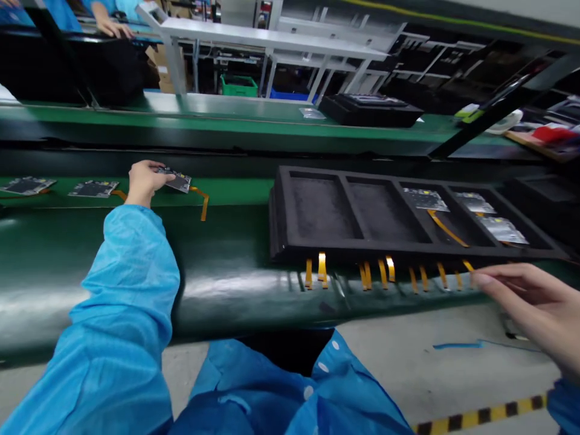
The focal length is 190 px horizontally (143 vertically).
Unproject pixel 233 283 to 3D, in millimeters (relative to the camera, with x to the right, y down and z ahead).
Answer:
(-112, 169, 350)

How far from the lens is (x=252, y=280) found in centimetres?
36.5

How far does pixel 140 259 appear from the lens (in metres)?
0.26

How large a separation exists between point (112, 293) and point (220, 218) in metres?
0.26

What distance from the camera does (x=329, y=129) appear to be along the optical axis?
2.851ft

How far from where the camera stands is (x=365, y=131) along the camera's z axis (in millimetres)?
915

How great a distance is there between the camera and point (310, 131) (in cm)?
80.5

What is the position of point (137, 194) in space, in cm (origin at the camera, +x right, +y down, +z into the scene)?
(-28.2, -5.7, 29.8)

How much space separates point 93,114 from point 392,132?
130.9 centimetres

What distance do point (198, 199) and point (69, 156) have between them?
432 mm

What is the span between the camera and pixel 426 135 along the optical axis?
1128 millimetres

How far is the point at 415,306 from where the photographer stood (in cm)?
45.0

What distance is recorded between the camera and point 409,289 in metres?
0.47

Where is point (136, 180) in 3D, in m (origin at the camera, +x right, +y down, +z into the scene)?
(-0.298, -0.095, 0.310)

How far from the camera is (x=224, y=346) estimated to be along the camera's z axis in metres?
0.42

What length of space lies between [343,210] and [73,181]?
25.87 inches

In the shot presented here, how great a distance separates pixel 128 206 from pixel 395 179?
0.52m
